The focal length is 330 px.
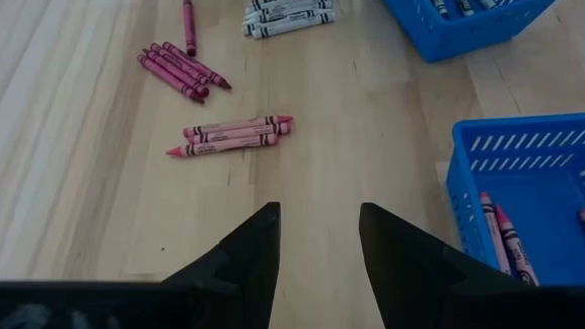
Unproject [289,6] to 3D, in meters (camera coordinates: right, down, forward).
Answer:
(-0.003, -0.158, 0.328)

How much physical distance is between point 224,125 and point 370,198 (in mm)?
131

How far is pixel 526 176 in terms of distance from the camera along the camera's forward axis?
9.28 inches

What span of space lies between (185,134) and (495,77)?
10.54 inches

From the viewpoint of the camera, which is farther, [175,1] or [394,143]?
[175,1]

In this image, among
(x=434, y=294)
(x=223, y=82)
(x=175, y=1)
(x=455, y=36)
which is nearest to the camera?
(x=434, y=294)

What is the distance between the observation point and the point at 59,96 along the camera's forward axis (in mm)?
312

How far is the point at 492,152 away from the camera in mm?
216

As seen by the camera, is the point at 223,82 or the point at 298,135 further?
the point at 223,82

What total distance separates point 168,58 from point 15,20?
0.214 meters

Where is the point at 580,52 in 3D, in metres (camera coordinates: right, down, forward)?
(0.251, -0.098, 0.282)

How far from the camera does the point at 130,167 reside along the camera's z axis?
0.890ft

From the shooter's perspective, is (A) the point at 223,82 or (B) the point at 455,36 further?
(A) the point at 223,82

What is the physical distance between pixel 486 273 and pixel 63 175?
0.312 m

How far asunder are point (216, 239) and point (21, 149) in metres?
0.203

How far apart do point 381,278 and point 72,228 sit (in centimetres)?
25.4

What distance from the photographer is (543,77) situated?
0.898ft

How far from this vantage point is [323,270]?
0.729 ft

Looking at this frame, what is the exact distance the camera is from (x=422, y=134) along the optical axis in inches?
10.26

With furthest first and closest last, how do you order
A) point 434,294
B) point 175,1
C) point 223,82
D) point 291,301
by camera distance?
point 175,1, point 223,82, point 291,301, point 434,294

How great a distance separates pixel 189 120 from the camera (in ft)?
0.940

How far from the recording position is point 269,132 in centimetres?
26.6

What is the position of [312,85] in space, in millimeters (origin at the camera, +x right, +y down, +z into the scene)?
(18, -70, 291)
